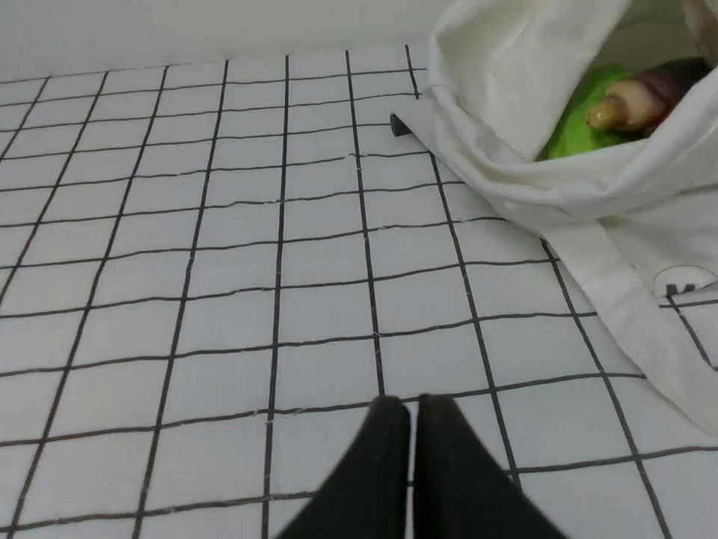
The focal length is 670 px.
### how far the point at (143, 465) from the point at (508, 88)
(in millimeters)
Approximately 247mm.

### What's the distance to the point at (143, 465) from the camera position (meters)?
0.271m, roughly.

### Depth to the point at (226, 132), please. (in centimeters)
Estimated at 45.8cm.

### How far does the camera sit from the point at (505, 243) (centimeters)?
Maybe 35.2cm.

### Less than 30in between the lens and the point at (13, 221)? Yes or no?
yes

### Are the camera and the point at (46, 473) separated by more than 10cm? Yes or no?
yes

